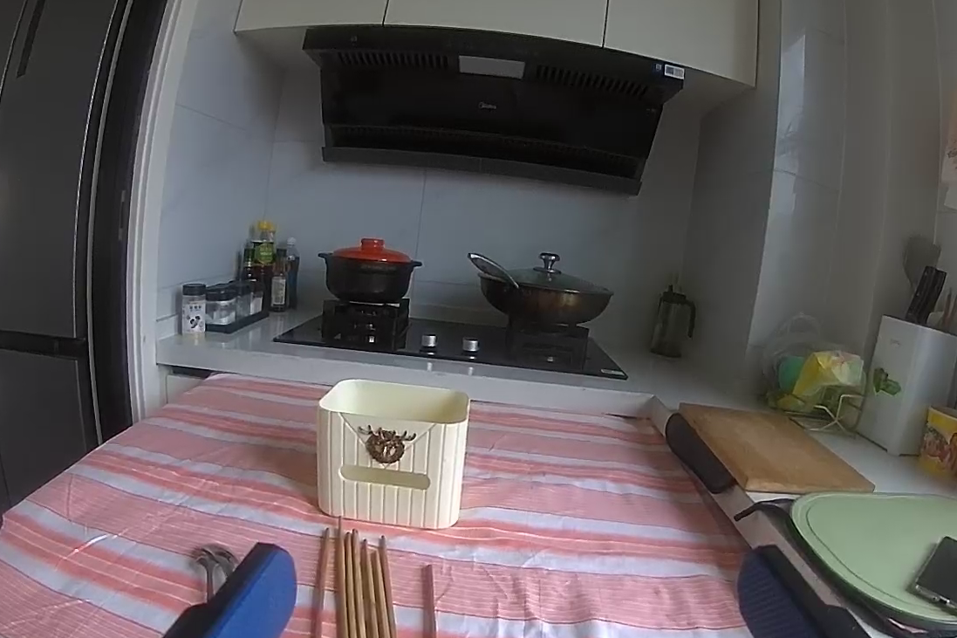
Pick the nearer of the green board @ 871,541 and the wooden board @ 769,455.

green board

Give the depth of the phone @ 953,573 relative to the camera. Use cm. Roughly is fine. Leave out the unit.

39

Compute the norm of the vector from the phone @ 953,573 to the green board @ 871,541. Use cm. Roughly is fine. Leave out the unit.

11

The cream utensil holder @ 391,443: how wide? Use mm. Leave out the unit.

156

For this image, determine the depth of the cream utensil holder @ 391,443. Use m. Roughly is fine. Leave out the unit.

0.54

